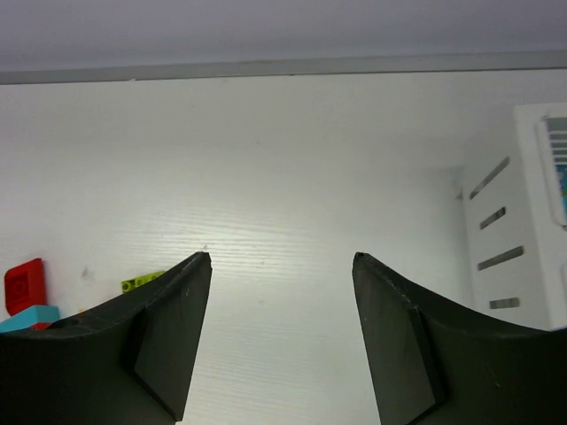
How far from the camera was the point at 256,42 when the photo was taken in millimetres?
425

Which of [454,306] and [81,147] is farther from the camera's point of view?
[81,147]

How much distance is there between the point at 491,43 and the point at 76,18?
1.604 ft

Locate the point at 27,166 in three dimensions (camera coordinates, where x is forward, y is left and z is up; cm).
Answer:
(44.7, 32.7, 5.8)

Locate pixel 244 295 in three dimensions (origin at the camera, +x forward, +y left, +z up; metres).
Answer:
(0.348, 0.035, -0.084)

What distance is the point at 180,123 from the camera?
0.425m

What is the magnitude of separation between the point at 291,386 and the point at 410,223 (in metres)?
0.190

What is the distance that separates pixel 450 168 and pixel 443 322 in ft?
1.042

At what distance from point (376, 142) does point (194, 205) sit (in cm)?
20.9

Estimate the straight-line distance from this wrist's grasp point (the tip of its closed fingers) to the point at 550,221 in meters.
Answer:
0.167

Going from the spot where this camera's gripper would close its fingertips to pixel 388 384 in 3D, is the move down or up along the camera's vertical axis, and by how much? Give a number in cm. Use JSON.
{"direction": "down", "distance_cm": 2.9}

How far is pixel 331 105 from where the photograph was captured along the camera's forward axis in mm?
396

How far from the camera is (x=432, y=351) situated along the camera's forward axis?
7.0 centimetres

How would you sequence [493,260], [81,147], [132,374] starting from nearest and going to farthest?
[132,374], [493,260], [81,147]

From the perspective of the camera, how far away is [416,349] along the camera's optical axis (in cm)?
7.7

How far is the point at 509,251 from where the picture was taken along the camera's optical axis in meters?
0.233

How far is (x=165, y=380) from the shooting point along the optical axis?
9.6 centimetres

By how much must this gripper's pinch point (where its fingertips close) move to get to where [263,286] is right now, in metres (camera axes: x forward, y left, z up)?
(0.199, 0.017, -0.054)

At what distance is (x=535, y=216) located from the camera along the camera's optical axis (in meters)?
0.204

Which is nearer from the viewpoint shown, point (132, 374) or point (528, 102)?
point (132, 374)

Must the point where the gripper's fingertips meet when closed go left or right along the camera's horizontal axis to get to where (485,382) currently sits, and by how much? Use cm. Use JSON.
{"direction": "right", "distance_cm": 3.2}

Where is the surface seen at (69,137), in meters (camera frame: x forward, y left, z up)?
(0.449, 0.274, 0.095)

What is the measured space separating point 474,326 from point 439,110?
0.355 m

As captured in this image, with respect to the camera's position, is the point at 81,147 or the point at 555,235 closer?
the point at 555,235

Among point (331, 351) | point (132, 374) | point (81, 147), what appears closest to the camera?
point (132, 374)

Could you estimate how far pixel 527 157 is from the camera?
216 millimetres

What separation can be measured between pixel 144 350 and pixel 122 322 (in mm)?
13
